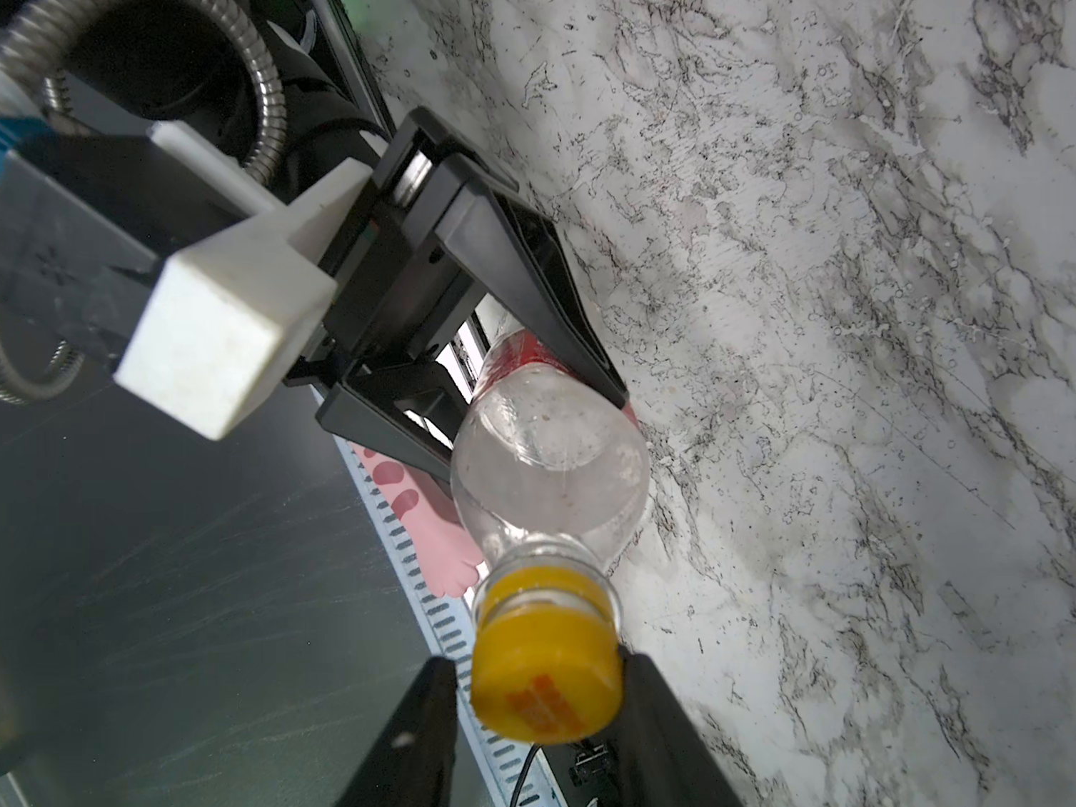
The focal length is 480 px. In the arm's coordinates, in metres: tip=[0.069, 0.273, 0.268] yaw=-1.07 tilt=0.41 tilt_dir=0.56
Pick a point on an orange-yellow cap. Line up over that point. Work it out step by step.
Orange-yellow cap: pixel (545, 658)
Going straight down, the gripper lands at: (547, 689)
Error right in the image ≈ 0.000 m
Error up in the image ≈ 0.015 m
Image right, in the arm's axes = (cos(yaw), sin(yaw)) = (cos(-1.07), sin(-1.07)) = (0.480, -0.877)
Image up, in the arm's axes = (-sin(yaw), cos(yaw)) = (0.877, 0.480)
Move = error right × image right + error up × image up = 0.000 × (0.480, -0.877) + 0.015 × (0.877, 0.480) = (0.013, 0.007) m
New position = tip + move = (0.069, 0.273) + (0.013, 0.007) = (0.082, 0.280) m
Distance to move = √(0.013² + 0.007²) = 0.015 m
Lined up to begin with (within 0.02 m)? 0.015 < 0.02, so yes
